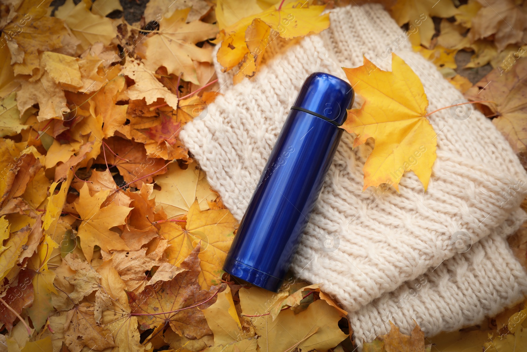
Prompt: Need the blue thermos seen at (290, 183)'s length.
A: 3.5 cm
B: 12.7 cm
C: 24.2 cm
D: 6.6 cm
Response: C: 24.2 cm

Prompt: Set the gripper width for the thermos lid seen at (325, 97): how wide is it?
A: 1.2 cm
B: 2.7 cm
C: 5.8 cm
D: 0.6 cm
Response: C: 5.8 cm

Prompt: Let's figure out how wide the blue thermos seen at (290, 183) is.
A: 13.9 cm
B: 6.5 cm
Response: B: 6.5 cm

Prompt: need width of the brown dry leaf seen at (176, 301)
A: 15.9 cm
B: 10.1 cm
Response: B: 10.1 cm

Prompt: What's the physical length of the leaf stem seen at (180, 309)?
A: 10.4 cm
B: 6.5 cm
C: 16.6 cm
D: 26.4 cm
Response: A: 10.4 cm

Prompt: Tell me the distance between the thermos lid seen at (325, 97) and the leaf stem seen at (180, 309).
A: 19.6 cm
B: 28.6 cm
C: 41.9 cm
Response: B: 28.6 cm

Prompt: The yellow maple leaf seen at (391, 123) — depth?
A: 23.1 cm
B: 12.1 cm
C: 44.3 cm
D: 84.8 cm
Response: C: 44.3 cm

